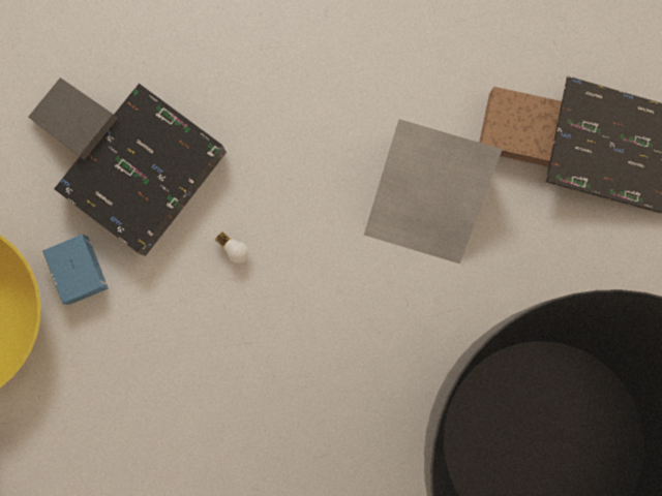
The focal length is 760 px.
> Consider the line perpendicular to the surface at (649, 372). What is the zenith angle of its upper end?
73 degrees
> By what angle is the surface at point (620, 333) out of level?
76 degrees
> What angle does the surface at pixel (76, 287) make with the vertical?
90 degrees
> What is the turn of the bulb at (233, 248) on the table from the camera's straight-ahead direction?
50 degrees
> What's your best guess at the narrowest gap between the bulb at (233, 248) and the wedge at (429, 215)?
110 mm
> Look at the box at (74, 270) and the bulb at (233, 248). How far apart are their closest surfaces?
111 mm
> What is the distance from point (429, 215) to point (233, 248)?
186 mm
